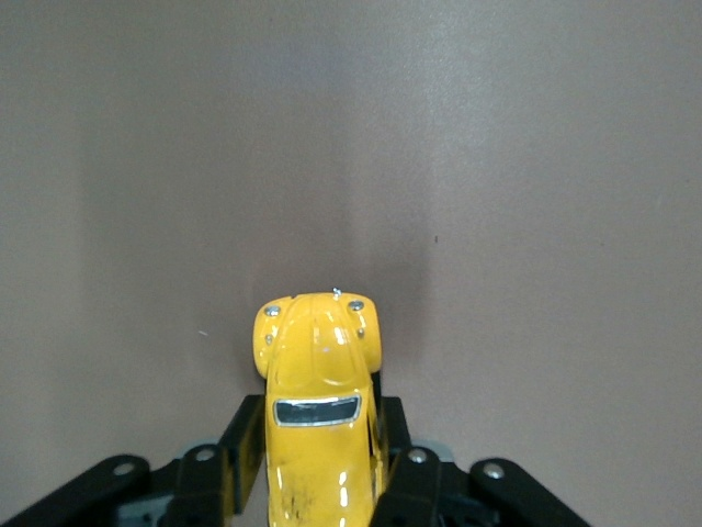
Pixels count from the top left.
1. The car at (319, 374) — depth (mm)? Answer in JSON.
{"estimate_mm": 137}
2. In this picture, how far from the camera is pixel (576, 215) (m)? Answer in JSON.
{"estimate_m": 0.169}
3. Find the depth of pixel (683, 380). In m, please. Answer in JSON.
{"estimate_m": 0.170}
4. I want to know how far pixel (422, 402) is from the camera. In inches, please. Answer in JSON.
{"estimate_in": 6.7}
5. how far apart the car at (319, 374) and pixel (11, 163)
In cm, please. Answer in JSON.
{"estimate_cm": 15.0}
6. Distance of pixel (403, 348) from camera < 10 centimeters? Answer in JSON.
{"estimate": false}
